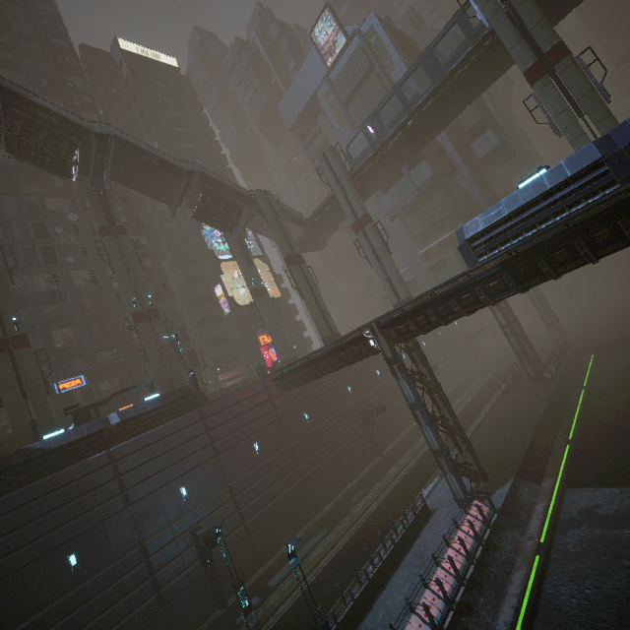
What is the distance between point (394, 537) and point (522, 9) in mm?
32242

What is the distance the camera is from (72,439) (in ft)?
63.7

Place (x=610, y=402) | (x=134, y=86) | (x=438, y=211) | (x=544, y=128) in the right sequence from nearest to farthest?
(x=610, y=402)
(x=438, y=211)
(x=134, y=86)
(x=544, y=128)

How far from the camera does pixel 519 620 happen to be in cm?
1202

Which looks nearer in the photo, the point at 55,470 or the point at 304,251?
the point at 55,470

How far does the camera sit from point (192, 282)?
43.2 meters

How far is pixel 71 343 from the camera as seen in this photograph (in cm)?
3028

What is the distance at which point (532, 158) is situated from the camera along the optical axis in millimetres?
46906

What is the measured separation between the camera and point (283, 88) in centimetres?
6806

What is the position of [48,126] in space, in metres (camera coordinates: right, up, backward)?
(-20.80, 14.73, -24.61)

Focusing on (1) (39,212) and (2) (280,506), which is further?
(1) (39,212)

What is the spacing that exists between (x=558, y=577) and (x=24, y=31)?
237 feet

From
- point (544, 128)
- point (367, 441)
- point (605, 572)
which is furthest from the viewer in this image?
point (544, 128)

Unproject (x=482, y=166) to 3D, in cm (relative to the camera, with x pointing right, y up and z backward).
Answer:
(2051, 1811, -3850)

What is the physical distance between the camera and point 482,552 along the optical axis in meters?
14.9

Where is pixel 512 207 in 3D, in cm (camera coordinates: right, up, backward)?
(811, 443, -1295)

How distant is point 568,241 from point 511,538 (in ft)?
47.3

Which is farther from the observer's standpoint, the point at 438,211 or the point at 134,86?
the point at 134,86

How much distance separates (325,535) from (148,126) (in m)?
55.9

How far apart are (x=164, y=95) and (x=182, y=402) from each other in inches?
1992

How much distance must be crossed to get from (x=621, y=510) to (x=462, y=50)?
30806 millimetres

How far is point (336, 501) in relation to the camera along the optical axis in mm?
26938

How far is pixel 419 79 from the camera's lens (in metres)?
40.1
